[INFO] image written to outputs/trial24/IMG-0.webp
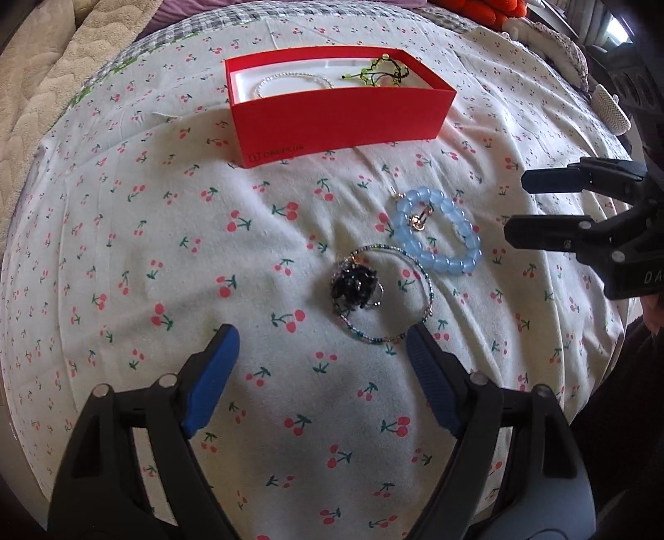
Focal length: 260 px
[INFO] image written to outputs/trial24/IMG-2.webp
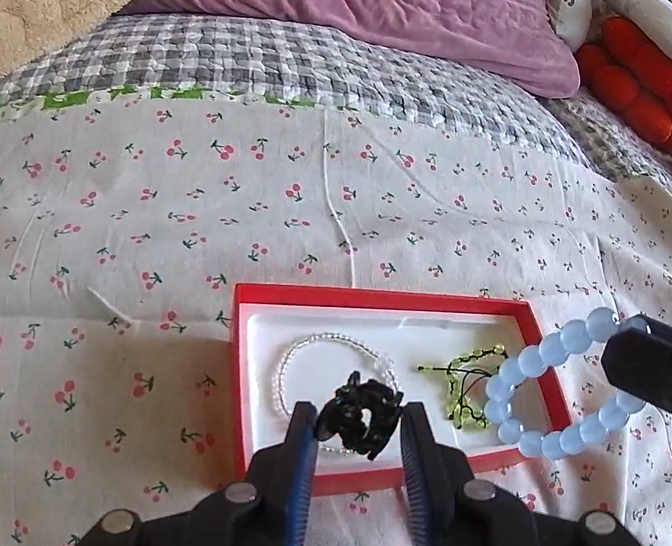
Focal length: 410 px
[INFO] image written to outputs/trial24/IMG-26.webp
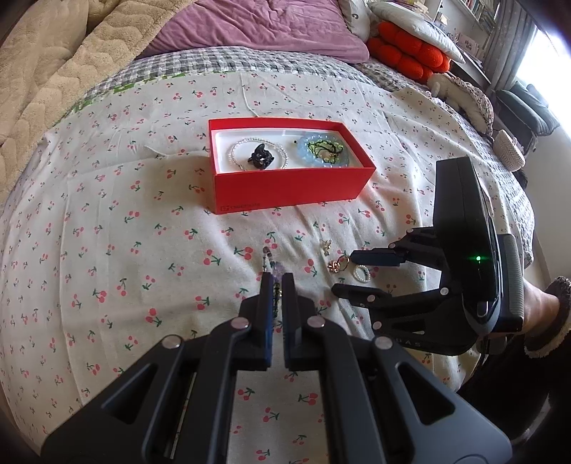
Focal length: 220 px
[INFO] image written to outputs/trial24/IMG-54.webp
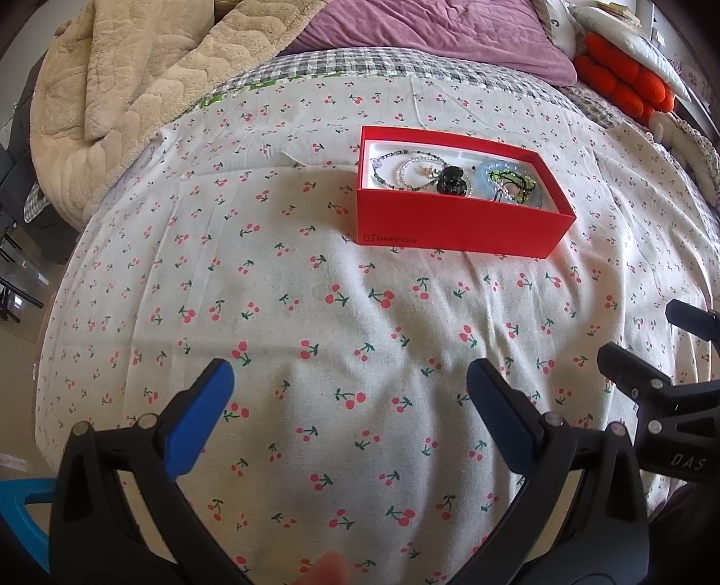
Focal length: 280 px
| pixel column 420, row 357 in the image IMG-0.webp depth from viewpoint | 9cm |
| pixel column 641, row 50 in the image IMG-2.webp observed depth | 60cm |
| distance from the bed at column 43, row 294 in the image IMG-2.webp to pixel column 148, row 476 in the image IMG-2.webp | 12cm |
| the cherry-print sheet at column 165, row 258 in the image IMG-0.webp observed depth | 14cm |
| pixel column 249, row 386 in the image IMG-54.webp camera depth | 16cm |
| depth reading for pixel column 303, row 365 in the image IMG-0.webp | 12cm |
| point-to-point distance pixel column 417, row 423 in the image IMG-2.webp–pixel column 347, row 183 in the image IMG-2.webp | 26cm |
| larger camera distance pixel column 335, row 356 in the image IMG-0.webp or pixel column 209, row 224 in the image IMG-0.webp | pixel column 209, row 224 in the image IMG-0.webp |
